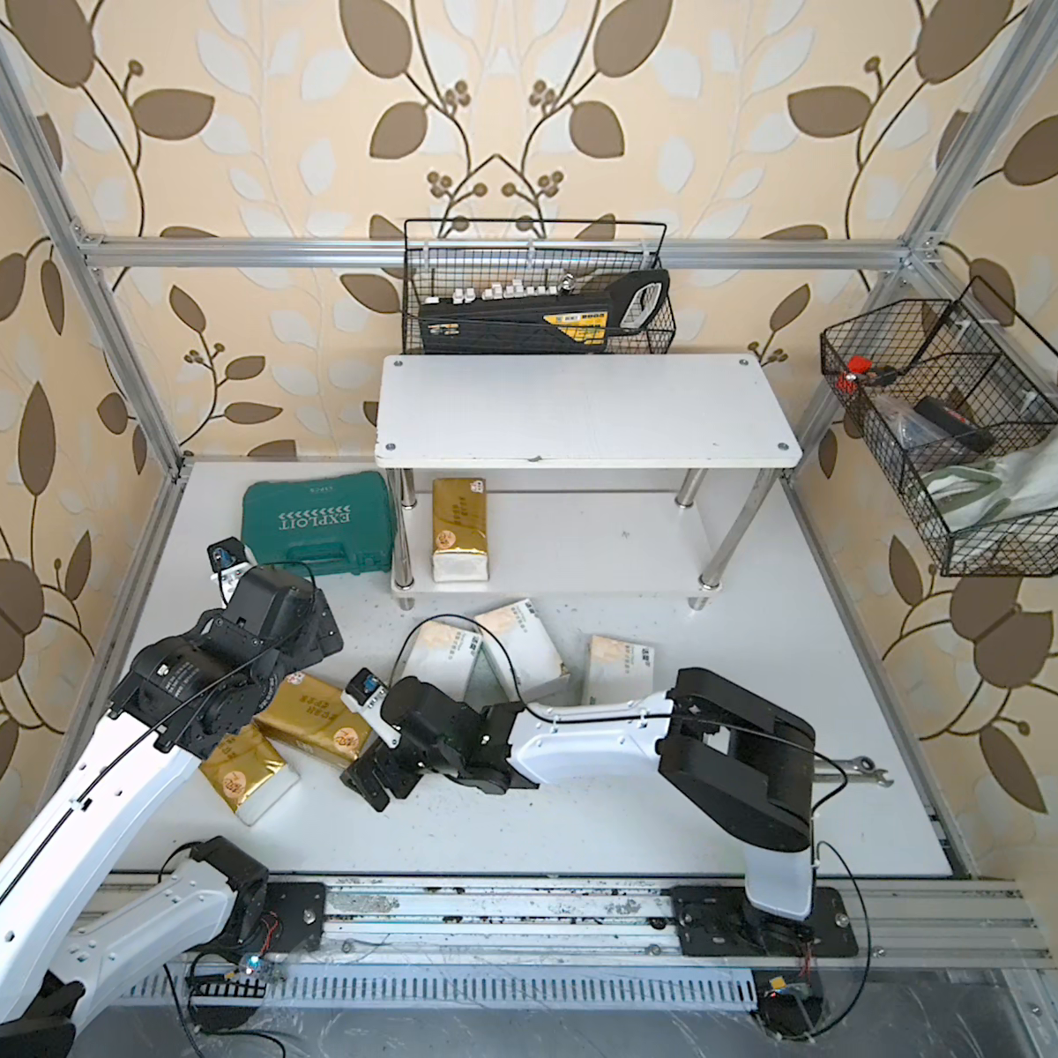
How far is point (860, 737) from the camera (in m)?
0.900
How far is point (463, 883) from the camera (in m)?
0.778
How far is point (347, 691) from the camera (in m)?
0.774
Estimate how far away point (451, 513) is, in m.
0.970
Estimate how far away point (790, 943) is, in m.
0.638
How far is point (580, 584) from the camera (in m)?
0.982
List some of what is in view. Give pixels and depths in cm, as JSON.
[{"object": "white two-tier shelf", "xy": [600, 476], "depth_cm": 123.3}, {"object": "aluminium base rail", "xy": [402, 915], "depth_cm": 76.8}]
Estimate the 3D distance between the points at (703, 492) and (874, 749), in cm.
43.4
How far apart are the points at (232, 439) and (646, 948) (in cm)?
103.0
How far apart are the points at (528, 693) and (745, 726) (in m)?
0.408
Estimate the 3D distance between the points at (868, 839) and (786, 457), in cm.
49.3
